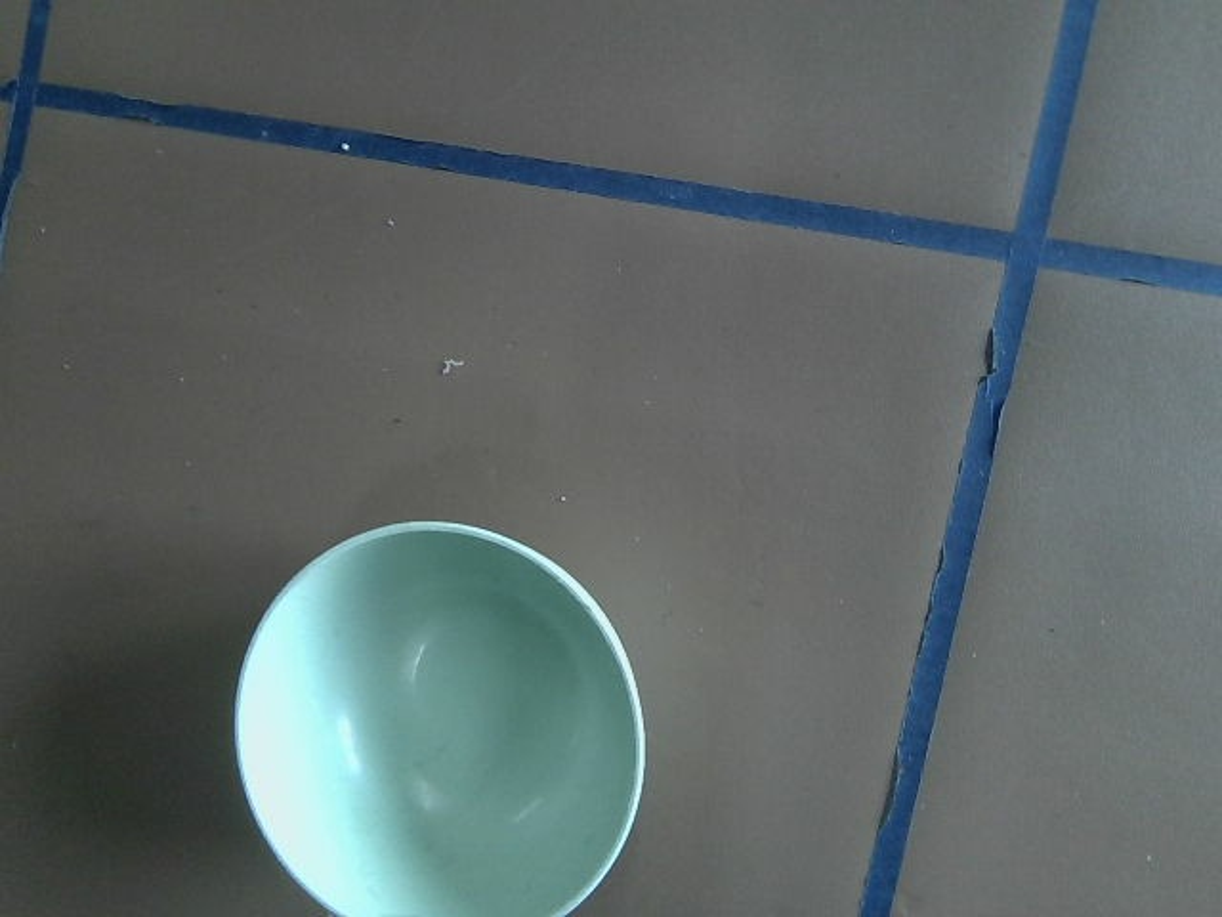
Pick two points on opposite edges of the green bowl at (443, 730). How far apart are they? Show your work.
Actual span ~ 13.2 cm
Edges: (235, 719), (640, 719)
Span in pixels = 640 - 235 = 405 px
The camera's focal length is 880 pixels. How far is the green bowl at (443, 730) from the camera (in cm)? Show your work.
Depth = focal length * actual span / span in pixels = 880 * 13.2 / 405 = 28.7 cm
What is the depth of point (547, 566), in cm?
26.9
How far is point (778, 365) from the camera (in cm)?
30.9
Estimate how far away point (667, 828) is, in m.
0.319
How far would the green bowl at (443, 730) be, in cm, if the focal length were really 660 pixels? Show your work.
Depth = focal length * actual span / span in pixels = 660 * 13.2 / 405 = 21.5 cm
